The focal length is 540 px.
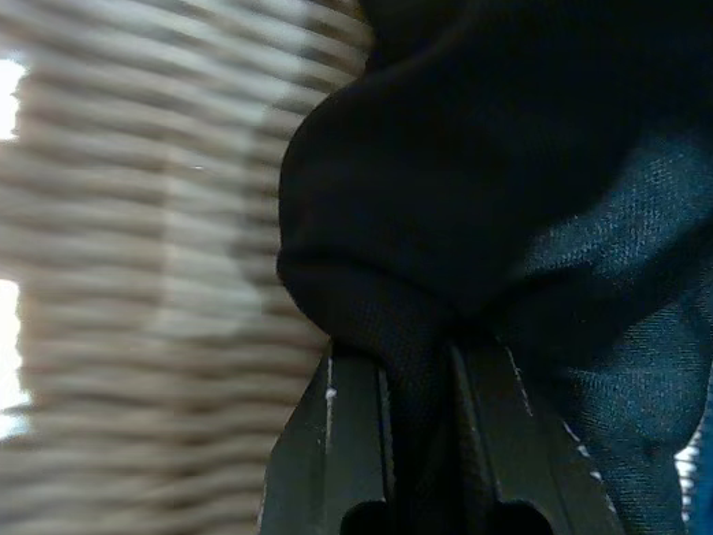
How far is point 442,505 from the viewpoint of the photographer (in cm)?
8.5

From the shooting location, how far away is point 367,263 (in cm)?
9.6

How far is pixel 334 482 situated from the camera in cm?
7.0

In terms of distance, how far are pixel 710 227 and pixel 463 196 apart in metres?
0.049

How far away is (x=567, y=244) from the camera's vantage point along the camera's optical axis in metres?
0.094

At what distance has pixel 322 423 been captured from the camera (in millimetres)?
79

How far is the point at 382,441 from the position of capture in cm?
7.6

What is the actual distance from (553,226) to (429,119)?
0.097 feet

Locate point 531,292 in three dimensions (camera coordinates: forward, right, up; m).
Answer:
(0.095, 0.031, -0.004)

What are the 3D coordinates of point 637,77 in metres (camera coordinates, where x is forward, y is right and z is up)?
(0.100, 0.052, 0.035)

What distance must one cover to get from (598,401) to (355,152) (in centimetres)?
6.6

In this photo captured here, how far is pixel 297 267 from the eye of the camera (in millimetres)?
104

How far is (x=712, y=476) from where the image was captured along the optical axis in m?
0.158

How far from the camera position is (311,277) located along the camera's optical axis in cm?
10.1

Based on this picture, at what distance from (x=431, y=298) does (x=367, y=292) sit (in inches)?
0.44

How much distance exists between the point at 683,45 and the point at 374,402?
8.7 cm

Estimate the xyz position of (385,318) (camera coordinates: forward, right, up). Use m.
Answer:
(0.090, 0.005, -0.009)
